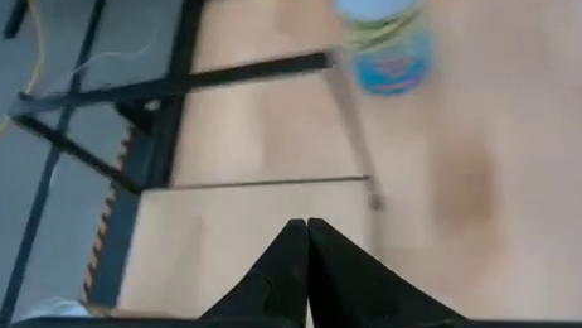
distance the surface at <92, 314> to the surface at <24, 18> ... 110in
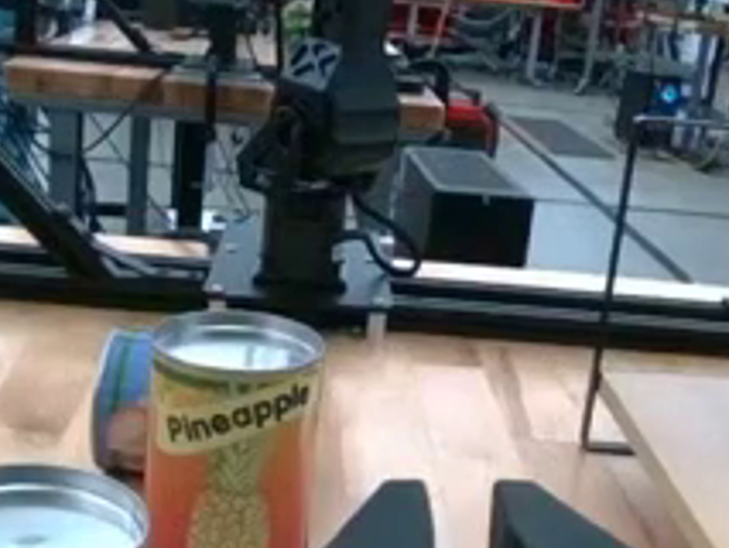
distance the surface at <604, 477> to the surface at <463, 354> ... 7in
